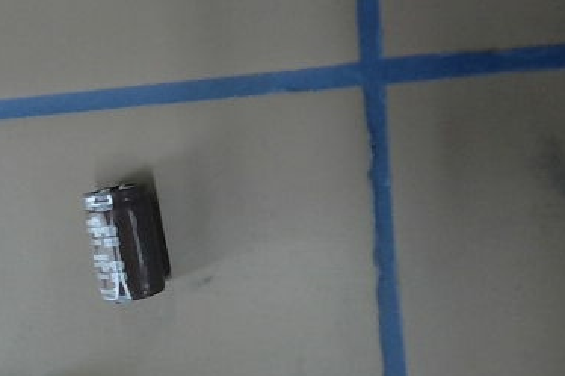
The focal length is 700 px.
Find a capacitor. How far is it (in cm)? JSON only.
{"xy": [130, 261], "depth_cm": 30.3}
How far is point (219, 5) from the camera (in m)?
0.307
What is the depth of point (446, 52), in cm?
29.0
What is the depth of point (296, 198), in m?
0.314
